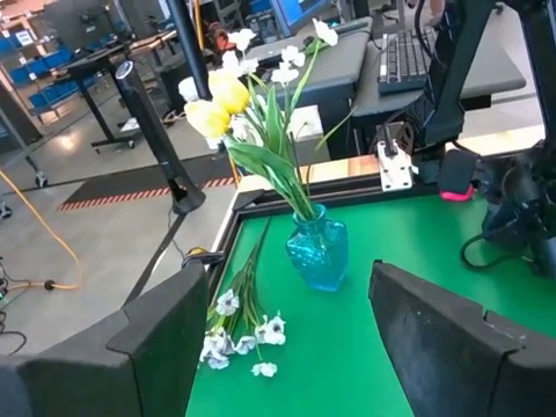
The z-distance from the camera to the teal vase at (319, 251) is 49.3 cm.
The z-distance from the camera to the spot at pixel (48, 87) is 502.4 cm.
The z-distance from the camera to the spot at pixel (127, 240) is 246.6 cm.
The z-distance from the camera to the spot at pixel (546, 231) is 40.2 cm.
